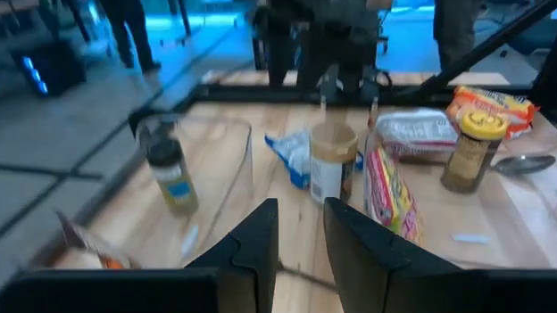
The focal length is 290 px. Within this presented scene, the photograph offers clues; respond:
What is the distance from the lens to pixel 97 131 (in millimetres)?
2408

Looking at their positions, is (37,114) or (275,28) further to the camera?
(37,114)

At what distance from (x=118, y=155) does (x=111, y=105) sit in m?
0.969

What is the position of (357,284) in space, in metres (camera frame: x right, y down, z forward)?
(0.020, 0.033, 0.074)

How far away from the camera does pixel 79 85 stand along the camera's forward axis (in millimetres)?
3287

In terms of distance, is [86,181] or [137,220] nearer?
[137,220]

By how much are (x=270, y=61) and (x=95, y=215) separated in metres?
0.340

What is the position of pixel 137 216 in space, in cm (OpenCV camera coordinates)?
(-20.7, 8.8, 42.2)

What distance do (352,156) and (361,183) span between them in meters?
0.106

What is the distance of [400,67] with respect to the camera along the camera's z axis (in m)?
2.734

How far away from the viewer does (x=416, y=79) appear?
0.697 metres

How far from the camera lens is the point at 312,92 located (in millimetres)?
661

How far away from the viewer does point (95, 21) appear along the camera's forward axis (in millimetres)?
4374

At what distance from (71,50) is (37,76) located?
1.522 ft

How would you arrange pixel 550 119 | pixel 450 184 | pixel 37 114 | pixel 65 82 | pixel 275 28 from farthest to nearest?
1. pixel 65 82
2. pixel 37 114
3. pixel 550 119
4. pixel 450 184
5. pixel 275 28

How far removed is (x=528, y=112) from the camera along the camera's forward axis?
19.57 inches

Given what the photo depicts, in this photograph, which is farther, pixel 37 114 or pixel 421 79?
pixel 37 114

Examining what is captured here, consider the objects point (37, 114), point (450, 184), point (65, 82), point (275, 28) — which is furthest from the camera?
point (65, 82)

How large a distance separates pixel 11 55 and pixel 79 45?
1.383 meters

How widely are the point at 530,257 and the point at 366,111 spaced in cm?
36.8

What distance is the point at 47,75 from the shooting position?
2940 mm

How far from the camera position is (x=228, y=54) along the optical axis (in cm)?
363.1

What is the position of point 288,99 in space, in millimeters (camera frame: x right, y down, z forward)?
(23, -130, 659)
